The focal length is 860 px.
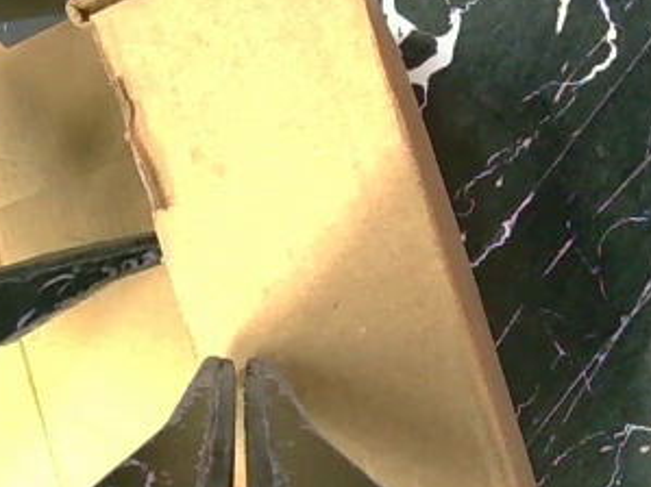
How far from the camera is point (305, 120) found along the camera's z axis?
5.86 inches

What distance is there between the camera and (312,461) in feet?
0.314

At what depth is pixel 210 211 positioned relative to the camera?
0.501 feet

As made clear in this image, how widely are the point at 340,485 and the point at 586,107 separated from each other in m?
0.159

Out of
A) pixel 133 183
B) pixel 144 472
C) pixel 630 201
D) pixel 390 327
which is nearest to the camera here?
pixel 144 472

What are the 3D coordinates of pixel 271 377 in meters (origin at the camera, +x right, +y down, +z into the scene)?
(-0.009, 0.021, 0.130)

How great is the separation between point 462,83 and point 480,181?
26 millimetres

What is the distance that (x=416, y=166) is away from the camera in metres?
0.147

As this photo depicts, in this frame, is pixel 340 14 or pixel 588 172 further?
pixel 588 172

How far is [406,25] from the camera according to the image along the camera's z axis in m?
0.235

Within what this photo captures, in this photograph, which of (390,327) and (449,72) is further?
(449,72)

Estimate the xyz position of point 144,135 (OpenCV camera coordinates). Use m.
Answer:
(-0.033, -0.020, 0.154)

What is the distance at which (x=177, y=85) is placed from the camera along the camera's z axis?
0.500 feet

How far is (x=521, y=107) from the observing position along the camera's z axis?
8.89 inches

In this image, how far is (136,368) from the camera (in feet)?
0.837

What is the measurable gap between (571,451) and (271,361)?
0.347ft

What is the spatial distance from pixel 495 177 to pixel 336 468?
0.147 m

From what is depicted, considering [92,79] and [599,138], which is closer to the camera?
[599,138]

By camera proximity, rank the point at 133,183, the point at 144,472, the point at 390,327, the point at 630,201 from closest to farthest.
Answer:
1. the point at 144,472
2. the point at 390,327
3. the point at 630,201
4. the point at 133,183

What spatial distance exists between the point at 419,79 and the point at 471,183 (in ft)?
0.104

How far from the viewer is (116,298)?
25.6cm

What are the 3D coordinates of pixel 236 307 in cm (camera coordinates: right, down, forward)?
(-1.6, 1.2, 15.3)
